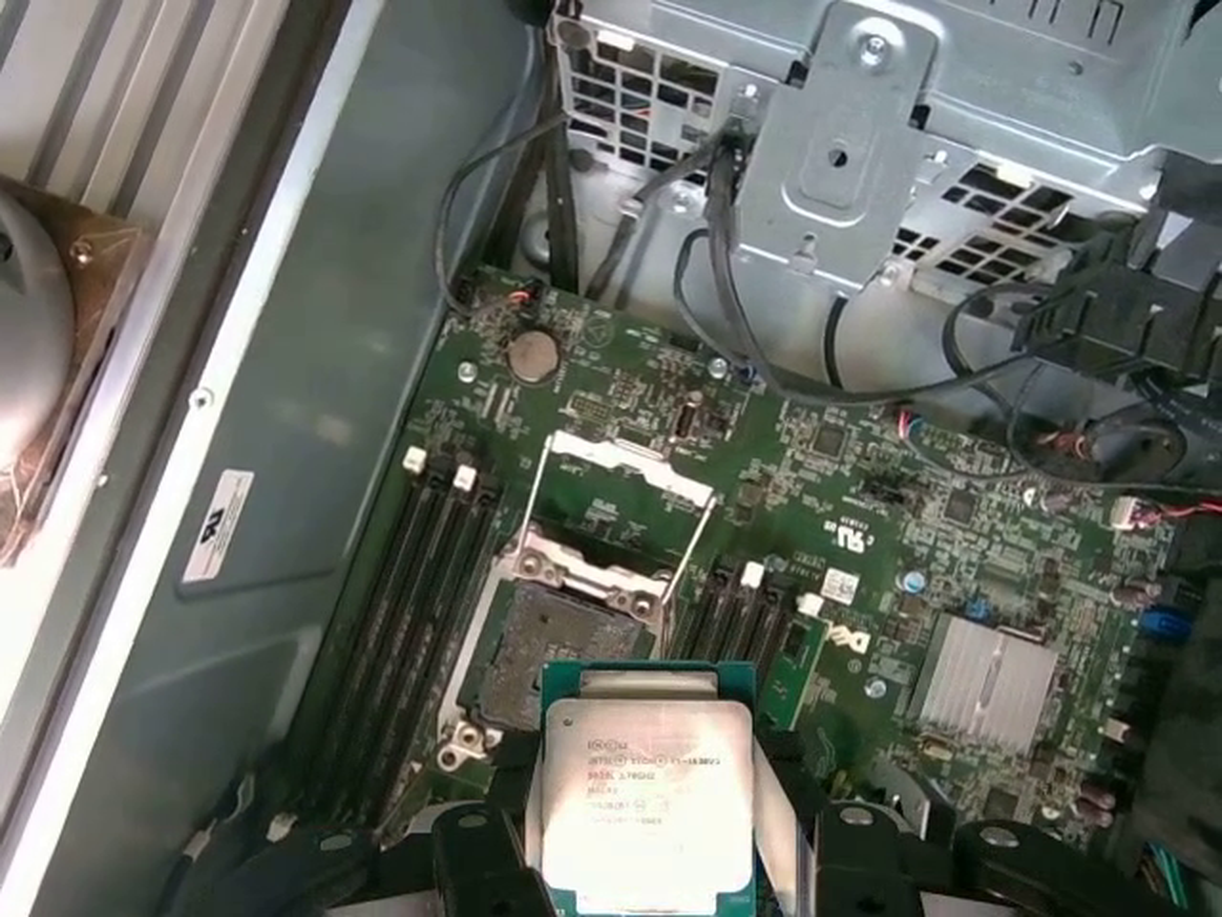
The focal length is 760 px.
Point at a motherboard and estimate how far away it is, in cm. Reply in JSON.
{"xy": [600, 495], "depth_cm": 30.3}
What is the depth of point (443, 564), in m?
0.30
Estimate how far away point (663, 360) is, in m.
0.31
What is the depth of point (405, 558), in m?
0.30
